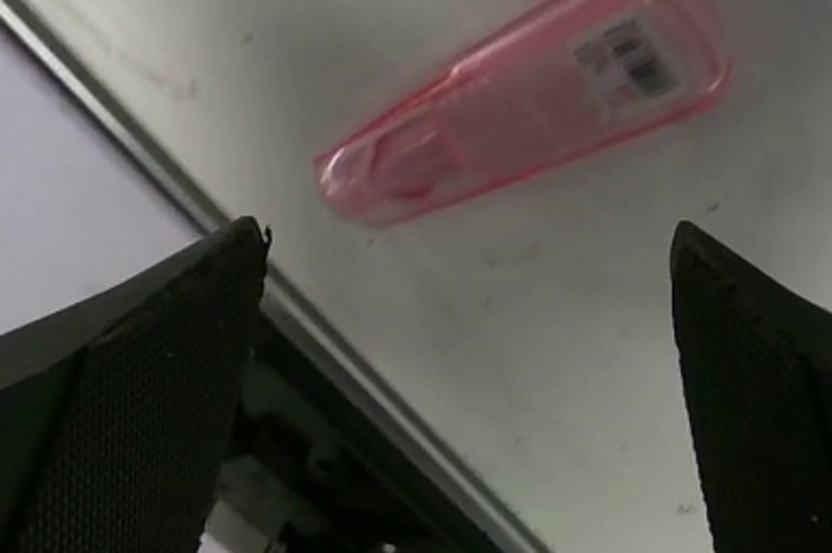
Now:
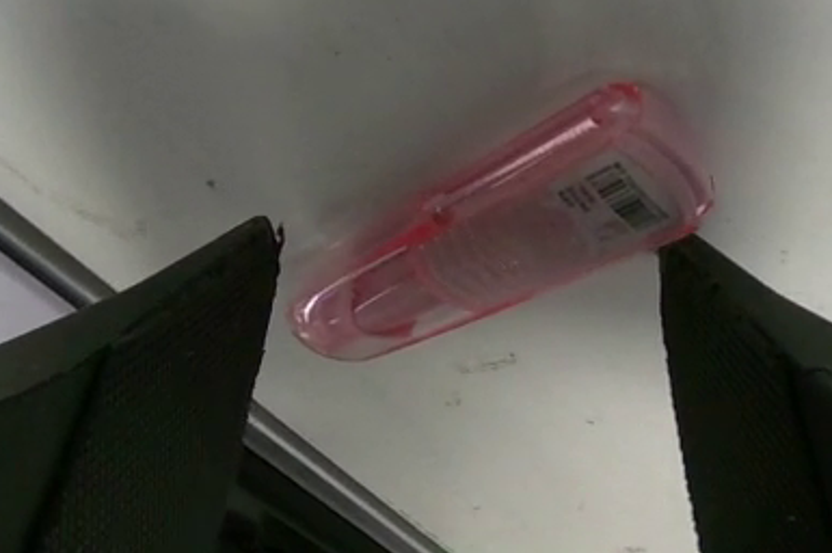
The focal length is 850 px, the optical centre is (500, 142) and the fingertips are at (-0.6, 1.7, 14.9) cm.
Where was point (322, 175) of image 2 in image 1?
[360, 33]
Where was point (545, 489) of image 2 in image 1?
[587, 420]
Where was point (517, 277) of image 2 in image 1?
[533, 143]
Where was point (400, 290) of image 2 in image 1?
[419, 150]
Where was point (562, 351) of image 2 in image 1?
[590, 244]
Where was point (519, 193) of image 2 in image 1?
[536, 51]
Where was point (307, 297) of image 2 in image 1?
[331, 154]
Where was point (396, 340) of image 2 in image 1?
[415, 204]
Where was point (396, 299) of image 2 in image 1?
[415, 160]
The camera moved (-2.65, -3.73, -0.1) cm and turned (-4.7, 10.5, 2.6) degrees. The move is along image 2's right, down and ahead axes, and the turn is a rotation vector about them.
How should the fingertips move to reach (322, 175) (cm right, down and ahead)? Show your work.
Match in image 1: (360, 33)
Lens distortion: small
With the camera's turn undone = (360, 33) rotated by (4.7, -10.5, -2.6) degrees = (183, -36)
Parallax in y = -36 − 175 = -211 px
Pixels from centre = -36 − 142 = -178 px
Depth = (focal length × move down − pixels from centre × move ahead) ÷ parallax = (850 × (-3.73) − (-178) × (-0.1)) ÷ (-211) = (-3170.5 − 17.8) ÷ (-211) = -3188.3 ÷ (-211) = 15.1 cm
Right of the camera = (x − centre x) × depth ÷ focal length = (322 − 500) × 15.1 ÷ 850 = -3.2 cm
Down from the camera = (y − centre y) × depth ÷ focal length = (175 − 142) × 15.1 ÷ 850 = 0.6 cm
Offset = (right, down, depth) − fingertips = (-3.2, 0.6, 15.1) − (-0.6, 1.7, 14.9) = (-2.6, -1.1, 0.2) cm
If I closed now, would that point be between the fingertips? maybe
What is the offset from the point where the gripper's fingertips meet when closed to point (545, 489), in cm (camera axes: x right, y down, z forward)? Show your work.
Match in image 1: (587, 420)
Lens distortion: small
With the camera's turn undone = (587, 420) rotated by (4.7, -10.5, -2.6) degrees = (441, 343)
Parallax in y = 343 − 489 = -146 px
Pixels from centre = 343 − 142 = 201 px
Depth = (focal length × move down − pixels from centre × move ahead) ÷ parallax = (850 × (-3.73) − 201 × (-0.1)) ÷ (-146) = (-3170.5 − (-20.1)) ÷ (-146) = -3150.4 ÷ (-146) = 21.6 cm
Right of the camera = (x − centre x) × depth ÷ focal length = (545 − 500) × 21.6 ÷ 850 = 1.1 cm
Down from the camera = (y − centre y) × depth ÷ focal length = (489 − 142) × 21.6 ÷ 850 = 8.8 cm
Offset = (right, down, depth) − fingertips = (1.1, 8.8, 21.6) − (-0.6, 1.7, 14.9) = (1.7, 7.1, 6.7) cm
If I closed now, would that point be between the fingertips? no
